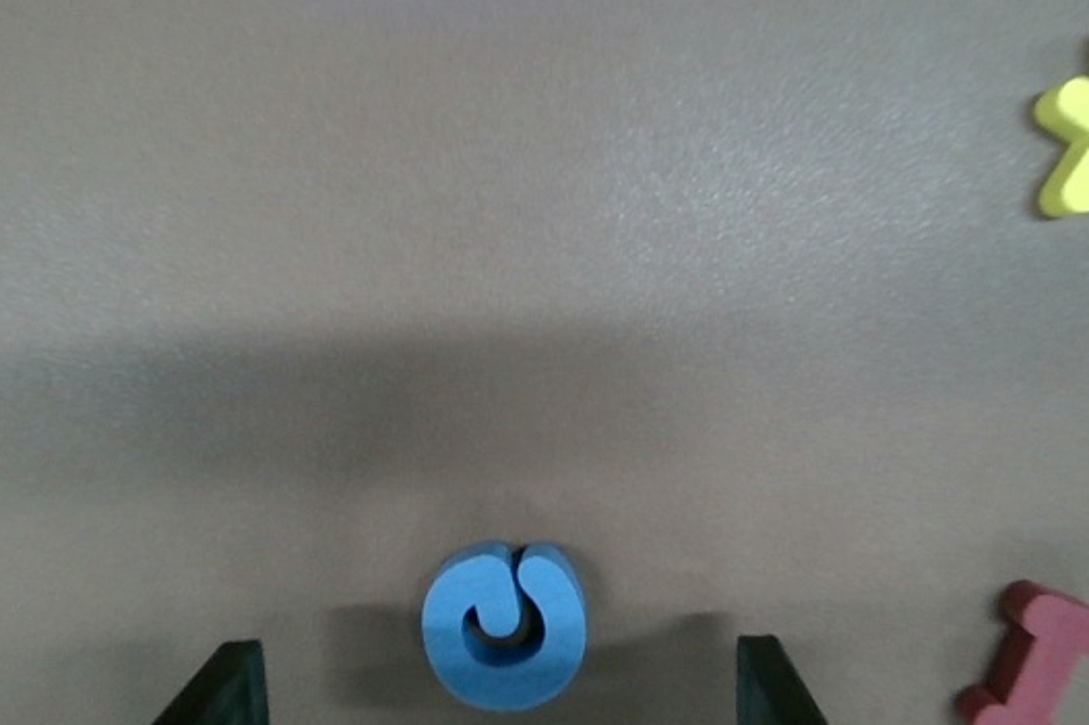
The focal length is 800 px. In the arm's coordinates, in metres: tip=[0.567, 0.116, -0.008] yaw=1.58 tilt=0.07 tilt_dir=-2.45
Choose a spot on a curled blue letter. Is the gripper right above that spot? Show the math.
Curled blue letter: pixel (505, 626)
Where the gripper would land: (504, 649)
Error right in the image ≈ 0.002 m
Error up in the image ≈ 0.010 m
Image right, in the arm's axes = (cos(yaw), sin(yaw)) = (cos(1.58), sin(1.58)) = (-0.009, 1.000)
Image up, in the arm's axes = (-sin(yaw), cos(yaw)) = (-1.000, -0.009)
Move = error right × image right + error up × image up = 0.002 × (-0.009, 1.000) + 0.010 × (-1.000, -0.009) = (-0.010, 0.002) m
New position = tip + move = (0.567, 0.116) + (-0.010, 0.002) = (0.557, 0.118) m
Length of the move = √((-0.010)² + 0.002²) = 0.010 m
Lined up (within 0.02 m)? 0.010 < 0.02, so yes
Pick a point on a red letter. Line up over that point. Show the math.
Red letter: pixel (1032, 668)
Where the gripper would land: (504, 649)
Error right in the image ≈ 0.102 m
Error up in the image ≈ -0.001 m
Image right, in the arm's axes = (cos(yaw), sin(yaw)) = (cos(1.58), sin(1.58)) = (-0.009, 1.000)
Image up, in the arm's axes = (-sin(yaw), cos(yaw)) = (-1.000, -0.009)
Move = error right × image right + error up × image up = 0.102 × (-0.009, 1.000) + (-0.001) × (-1.000, -0.009) = (0.000, 0.102) m
New position = tip + move = (0.567, 0.116) + (0.000, 0.102) = (0.567, 0.218) m
Length of the move = √(0.000² + 0.102²) = 0.102 m
Lined up to begin with (within 0.02 m)? 0.102 ≥ 0.02, so no
